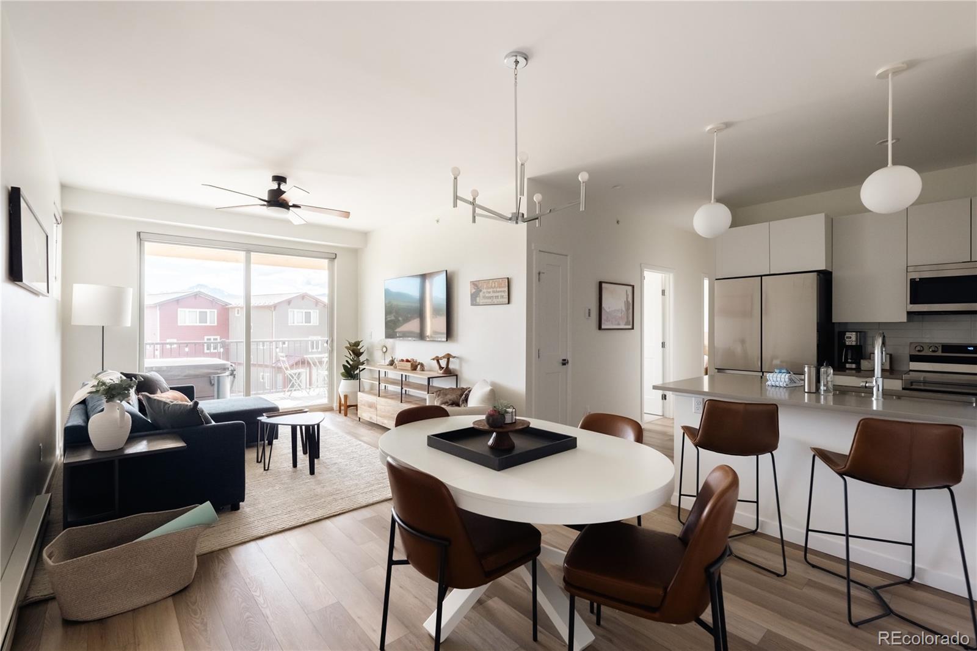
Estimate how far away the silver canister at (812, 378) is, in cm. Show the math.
Endpoints: (811, 364), (811, 393)
Actual span ≈ 17.8 cm
Apparent span = 393 - 364 = 29 px
Focal length ≈ 460 px
Depth = focal length × actual span / apparent span = 460 × 17.8 / 29 = 282.3 cm
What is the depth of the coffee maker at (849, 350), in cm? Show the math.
Endpoints: (851, 331), (851, 370)
Actual span ≈ 36.9 cm
Apparent span = 370 - 331 = 39 px
Depth = focal length × actual span / apparent span = 460 × 36.9 / 39 = 435.2 cm
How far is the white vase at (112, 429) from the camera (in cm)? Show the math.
Endpoints: (110, 401), (110, 451)
Actual span ≈ 27.8 cm
Apparent span = 451 - 401 = 50 px
Depth = focal length × actual span / apparent span = 460 × 27.8 / 50 = 255.8 cm
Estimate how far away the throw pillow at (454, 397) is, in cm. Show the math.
Endpoints: (433, 395), (468, 397)
Actual span ≈ 36.9 cm
Apparent span = √((468 - 433)² + (397 - 395)²) = 35 px
Depth = focal length × actual span / apparent span = 460 × 36.9 / 35 = 485.0 cm
